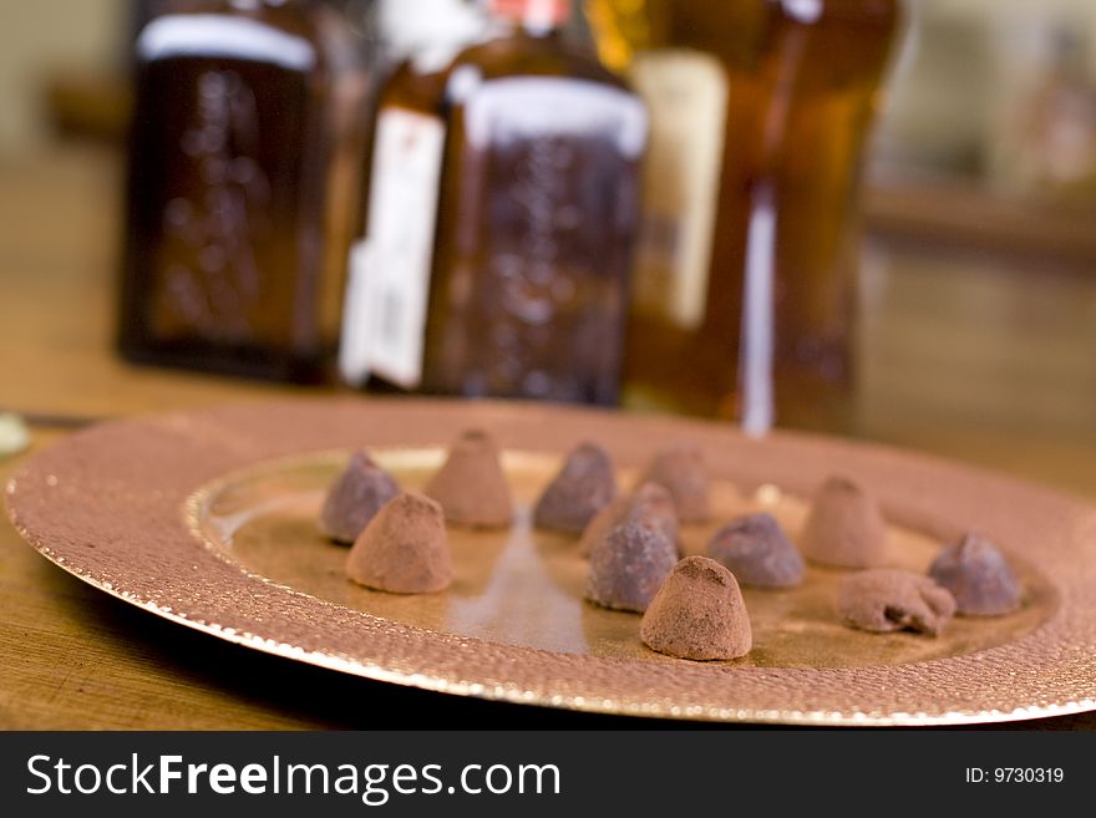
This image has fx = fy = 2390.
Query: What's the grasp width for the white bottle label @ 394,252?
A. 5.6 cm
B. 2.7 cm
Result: B
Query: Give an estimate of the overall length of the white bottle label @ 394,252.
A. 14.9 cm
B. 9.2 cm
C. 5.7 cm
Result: B
